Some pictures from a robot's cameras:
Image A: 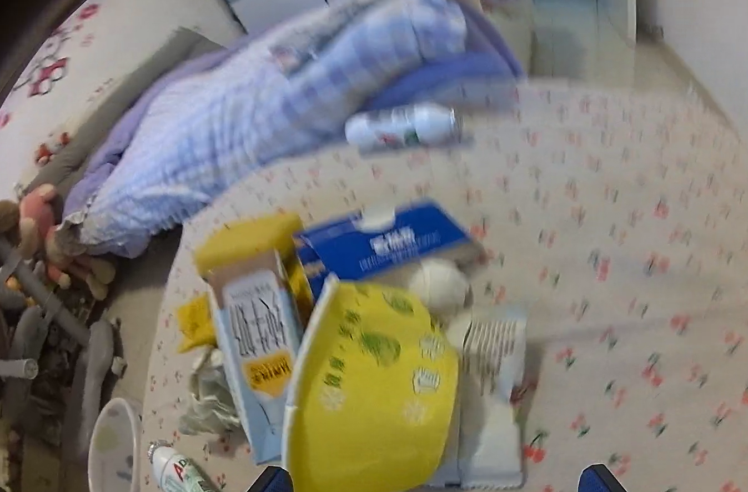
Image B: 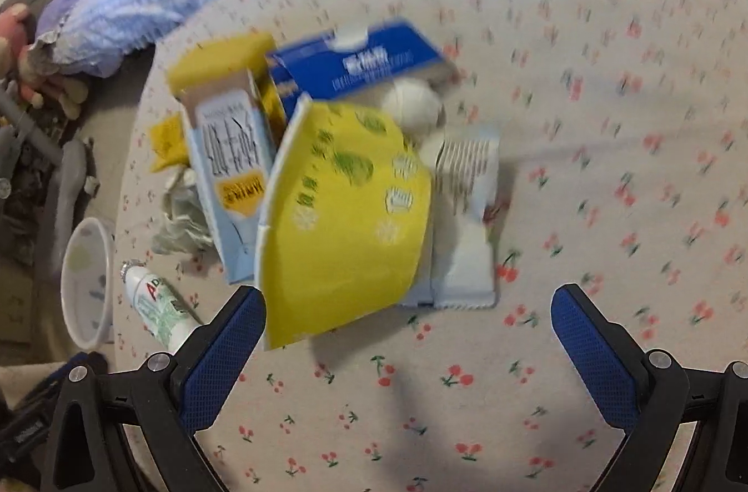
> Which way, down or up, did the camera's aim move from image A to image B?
down
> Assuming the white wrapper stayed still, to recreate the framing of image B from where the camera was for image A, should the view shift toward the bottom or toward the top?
toward the bottom
